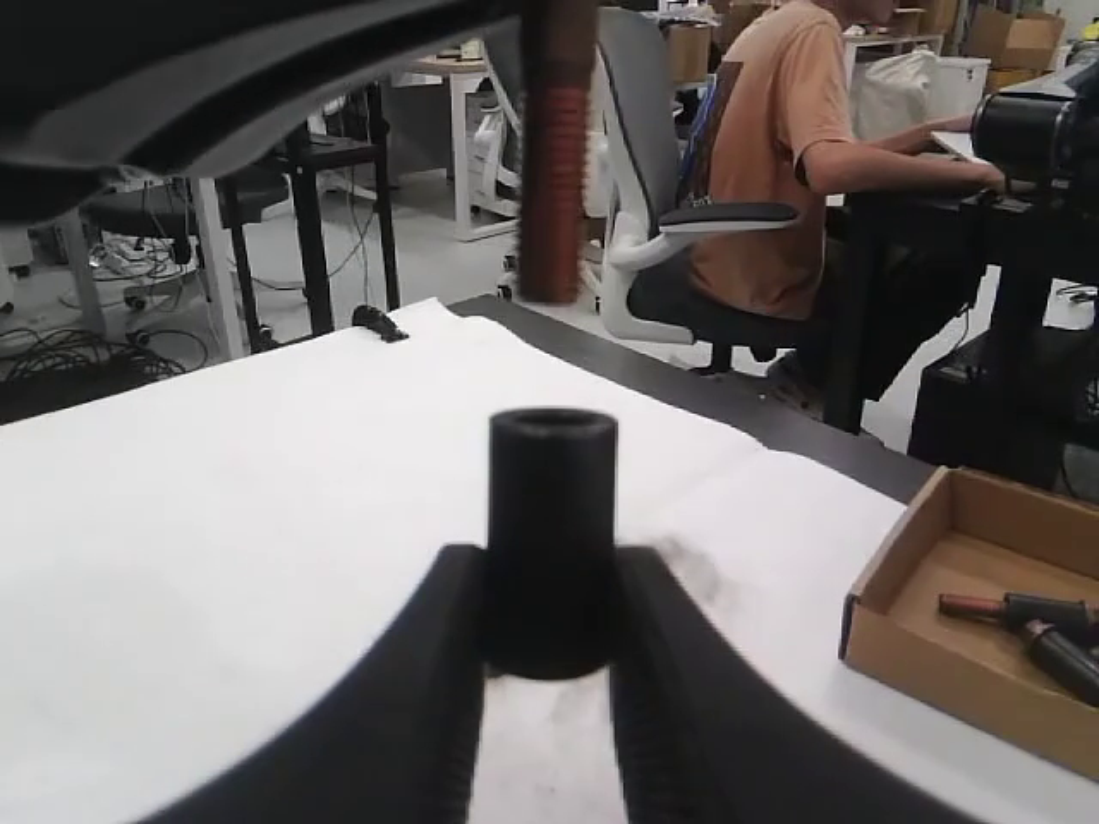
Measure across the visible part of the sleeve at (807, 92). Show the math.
Physical size ≈ 10.9 cm
Endpoints: (779, 96), (845, 88)
Size in the image = sqrt((845 - 779)^2 + (96 - 88)^2) = 66 px
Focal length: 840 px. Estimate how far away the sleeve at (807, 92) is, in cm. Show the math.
Distance from the camera = focal length * physical size / size in the image = 840 * 10.9 / 66 = 138.7 cm
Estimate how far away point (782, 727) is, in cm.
7.4
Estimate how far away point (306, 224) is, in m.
2.143
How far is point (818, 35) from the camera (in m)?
1.420
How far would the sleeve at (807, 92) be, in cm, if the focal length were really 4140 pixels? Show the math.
Distance from the camera = focal length * physical size / size in the image = 4140 * 10.9 / 66 = 683.7 cm
